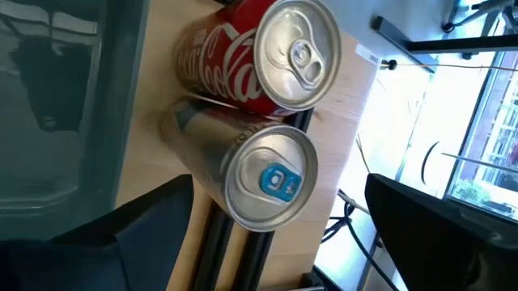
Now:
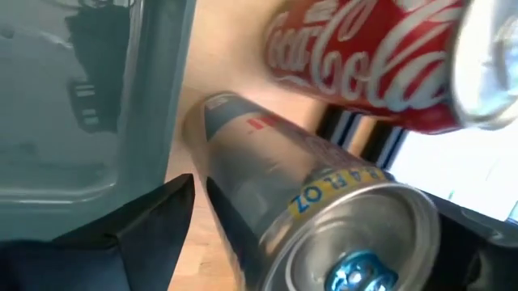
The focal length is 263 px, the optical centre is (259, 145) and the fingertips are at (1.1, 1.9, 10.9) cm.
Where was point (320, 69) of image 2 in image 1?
[205, 78]
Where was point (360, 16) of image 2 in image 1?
[214, 42]
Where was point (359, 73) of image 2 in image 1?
[220, 79]
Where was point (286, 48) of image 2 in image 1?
[186, 64]
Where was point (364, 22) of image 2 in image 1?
[215, 45]
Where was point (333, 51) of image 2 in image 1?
[207, 65]
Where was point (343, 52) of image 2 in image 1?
[210, 66]
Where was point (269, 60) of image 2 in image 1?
[179, 73]
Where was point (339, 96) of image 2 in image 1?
[219, 96]
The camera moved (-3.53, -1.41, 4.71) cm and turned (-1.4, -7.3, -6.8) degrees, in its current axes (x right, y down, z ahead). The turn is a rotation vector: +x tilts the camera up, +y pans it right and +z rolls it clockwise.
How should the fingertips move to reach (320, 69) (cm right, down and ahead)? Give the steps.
In image 1: (205, 78)
Lens distortion: small
Without the rotation = (205, 78) rotated by (1.4, 7.3, 6.8) degrees = (247, 68)
Shift in x = 247 - 320 = -73 px
Pixels from centre = 247 - 259 = -12 px
Depth = (focal length * move right - pixels from centre * move ahead) / shift = (263 * (-3.53) - (-12) * 4.71) / (-73) = (-928.39 - (-56.52)) / (-73) = -871.87 / (-73) = 11.9 cm
Right of the camera = (x - centre x) * depth / focal length = (320 - 259) * 11.9 / 263 = 2.8 cm
Down from the camera = (y - centre y) * depth / focal length = (69 - 145) * 11.9 / 263 = -3.4 cm
Offset = (right, down, depth) - fingertips = (2.8, -3.4, 11.9) - (1.1, 1.9, 10.9) = (1.7, -5.3, 1.0) cm
Between the fingers? no
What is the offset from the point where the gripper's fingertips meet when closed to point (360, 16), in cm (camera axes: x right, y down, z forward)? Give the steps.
In image 1: (214, 42)
Lens distortion: small
Without the rotation = (214, 42) rotated by (1.4, 7.3, 6.8) degrees = (260, 33)
Shift in x = 260 - 360 = -100 px
Pixels from centre = 260 - 259 = 1 px
Depth = (focal length * move right - pixels from centre * move ahead) / shift = (263 * (-3.53) - 1 * 4.71) / (-100) = (-928.39 - 4.71) / (-100) = -933.1 / (-100) = 9.3 cm
Right of the camera = (x - centre x) * depth / focal length = (360 - 259) * 9.3 / 263 = 3.6 cm
Down from the camera = (y - centre y) * depth / focal length = (16 - 145) * 9.3 / 263 = -4.6 cm
Offset = (right, down, depth) - fingertips = (3.6, -4.6, 9.3) - (1.1, 1.9, 10.9) = (2.5, -6.5, -1.6) cm
Between the fingers? no
